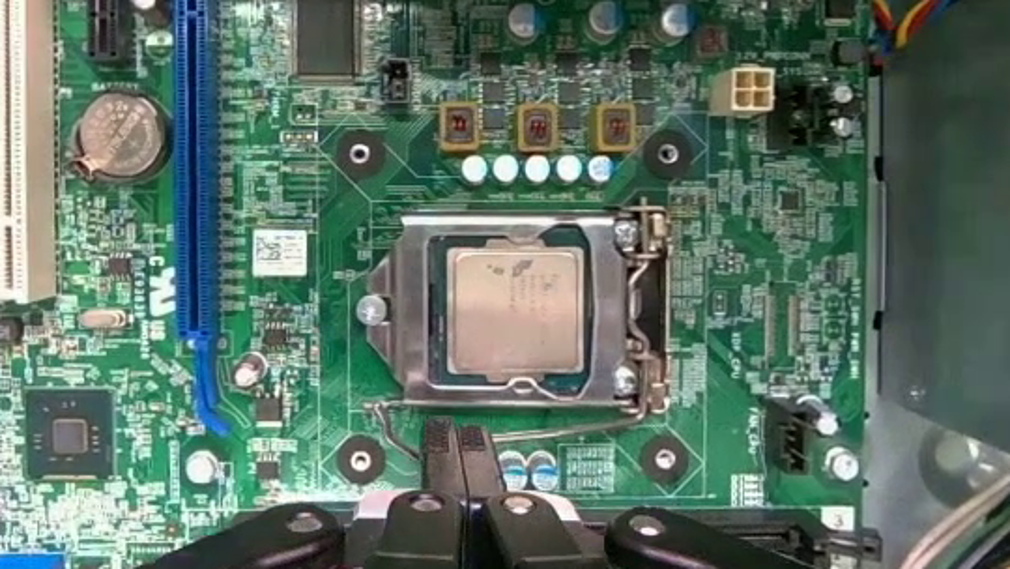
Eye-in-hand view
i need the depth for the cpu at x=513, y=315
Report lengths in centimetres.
17.5
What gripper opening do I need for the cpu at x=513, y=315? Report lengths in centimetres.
3.2
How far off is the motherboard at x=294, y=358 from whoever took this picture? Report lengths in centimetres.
18.1
